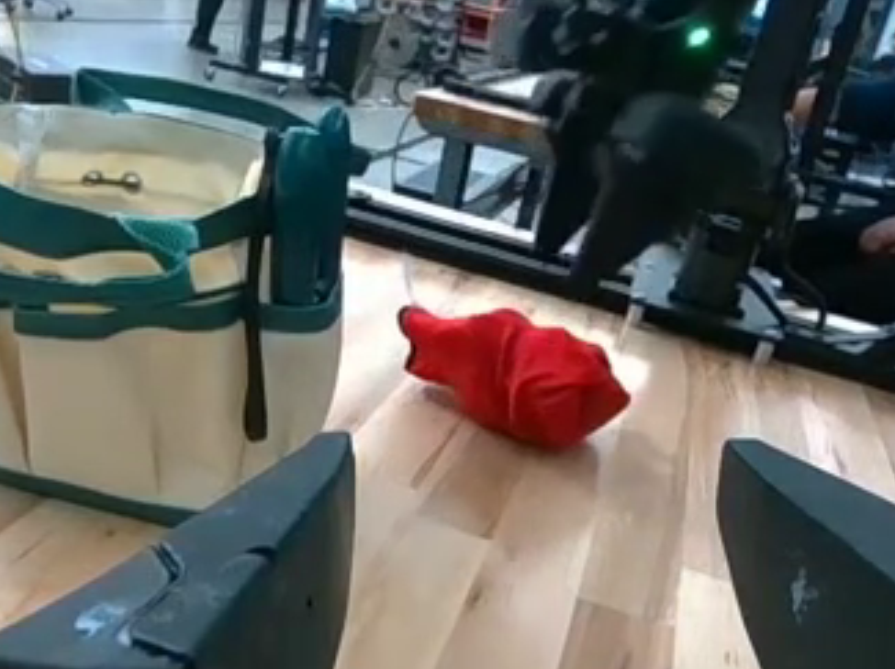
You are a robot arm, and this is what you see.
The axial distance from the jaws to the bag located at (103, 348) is 21.4cm.
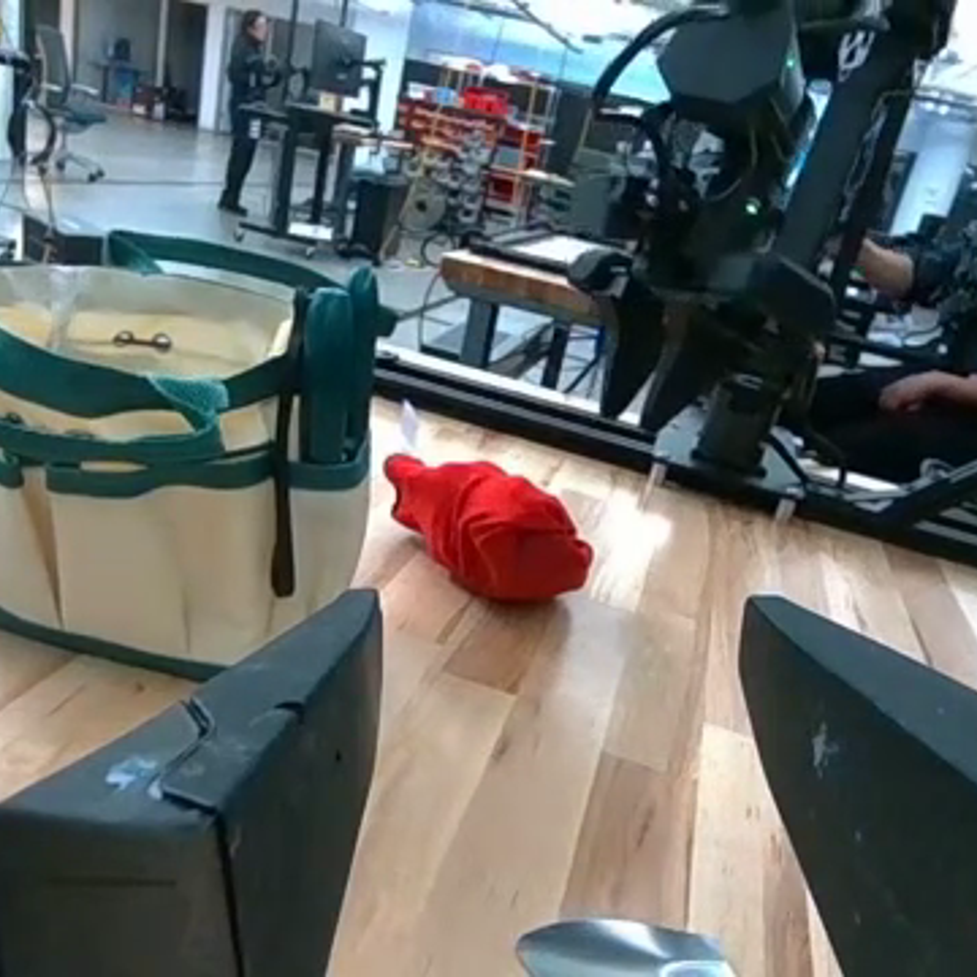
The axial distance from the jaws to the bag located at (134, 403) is 20.1cm.
